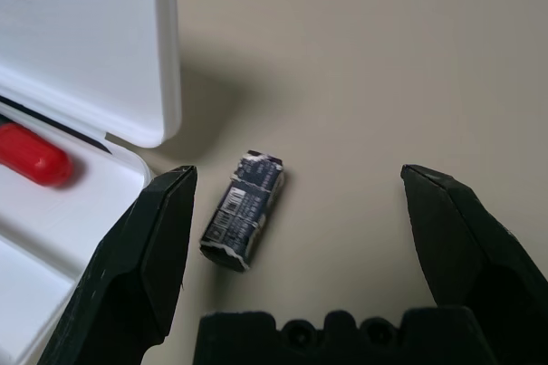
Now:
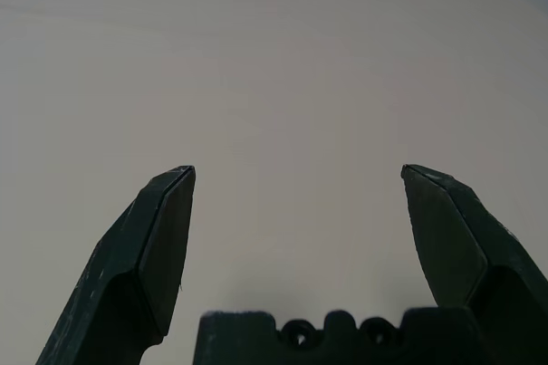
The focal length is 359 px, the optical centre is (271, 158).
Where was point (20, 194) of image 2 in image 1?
[208, 35]
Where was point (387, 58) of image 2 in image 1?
out of view
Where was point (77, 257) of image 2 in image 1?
[305, 118]
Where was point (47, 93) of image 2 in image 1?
out of view
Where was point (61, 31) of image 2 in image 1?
out of view
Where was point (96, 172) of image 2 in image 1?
[291, 10]
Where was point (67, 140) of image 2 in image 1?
out of view
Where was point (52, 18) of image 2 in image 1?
out of view
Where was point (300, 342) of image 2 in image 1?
on the gripper
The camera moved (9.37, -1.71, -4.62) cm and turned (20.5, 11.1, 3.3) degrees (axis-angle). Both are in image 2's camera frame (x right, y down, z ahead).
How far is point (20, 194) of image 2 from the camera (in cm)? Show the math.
In image 1: (208, 35)
Lens distortion: small
Without the rotation = (208, 35) rotated by (-20.5, -11.1, -3.3) degrees = (134, 171)
Disparity in x = 134 − 20 = 114 px
Pixels from centre = 134 − 271 = -137 px
Depth = (focal length × move right − pixels from centre × move ahead) / disparity = (359 × 9.37 − (-137) × (-4.62)) / 114 = (3363.83 − 632.94) / 114 = 2730.89 / 114 = 24.0 cm
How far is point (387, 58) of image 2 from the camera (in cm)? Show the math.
In image 1: out of view, so can't triangulate
Depth ≈ 43.4 cm
